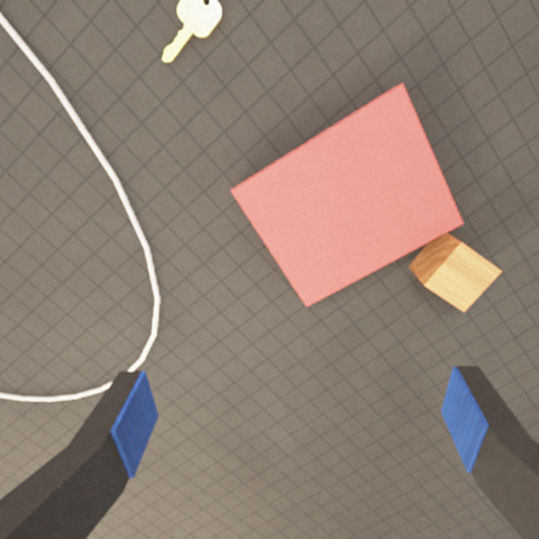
How much does the wrist need to advance for the fingertips to be even with the cube at <454, 271>? A rough figure will do. Tell me briefly. About 10 cm, forward only.
need the TCP aimed at the box at <350, 198>, camera frame up or down? Tell me briefly. The gripper should go up.
What's the left-right and up-down distance between where the gripper is pointing and the key? A rough figure will do. Tell me briefly. 6 cm to the left and 12 cm up should do it.
